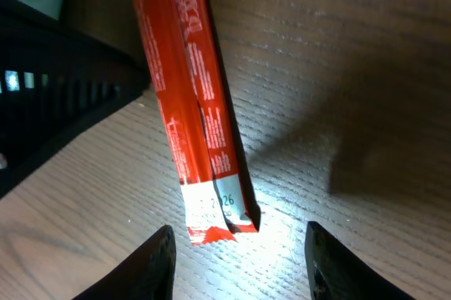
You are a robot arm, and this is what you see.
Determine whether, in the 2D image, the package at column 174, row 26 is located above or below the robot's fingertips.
In the 2D image, the package at column 174, row 26 is above the robot's fingertips.
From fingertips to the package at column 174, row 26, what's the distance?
Around 3.4 in to the package at column 174, row 26.
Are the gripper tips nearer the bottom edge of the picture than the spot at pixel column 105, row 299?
No.
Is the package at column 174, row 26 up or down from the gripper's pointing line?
Go up.
